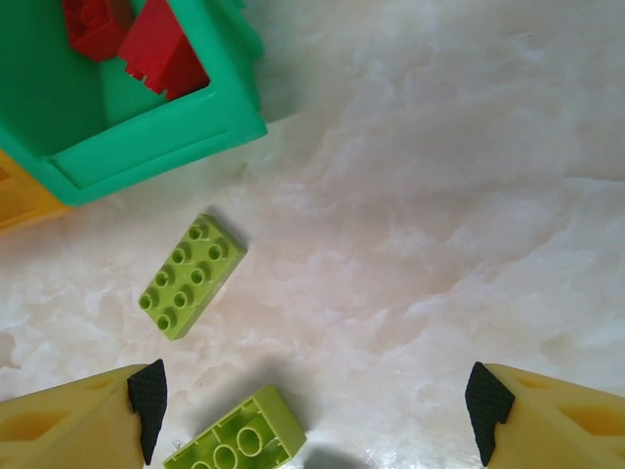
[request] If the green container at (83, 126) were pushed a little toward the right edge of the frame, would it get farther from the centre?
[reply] no
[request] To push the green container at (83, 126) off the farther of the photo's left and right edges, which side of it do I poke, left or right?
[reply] left
